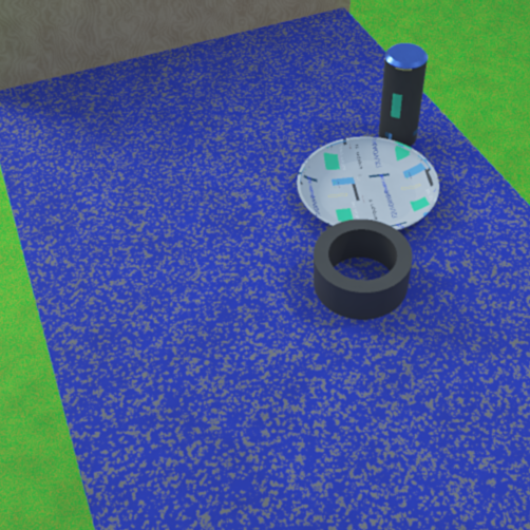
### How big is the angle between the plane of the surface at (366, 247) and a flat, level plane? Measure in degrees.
90

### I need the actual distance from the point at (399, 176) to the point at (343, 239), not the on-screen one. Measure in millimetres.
168

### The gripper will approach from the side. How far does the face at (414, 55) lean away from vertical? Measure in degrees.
90

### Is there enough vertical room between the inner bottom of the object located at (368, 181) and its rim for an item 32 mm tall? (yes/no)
No.

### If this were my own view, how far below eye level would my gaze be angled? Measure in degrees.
49

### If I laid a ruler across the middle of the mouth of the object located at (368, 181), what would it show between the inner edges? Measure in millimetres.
173

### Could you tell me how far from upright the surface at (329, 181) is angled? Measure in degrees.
90

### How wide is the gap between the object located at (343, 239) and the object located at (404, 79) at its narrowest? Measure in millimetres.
184

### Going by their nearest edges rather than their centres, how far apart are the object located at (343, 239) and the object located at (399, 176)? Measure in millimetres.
4

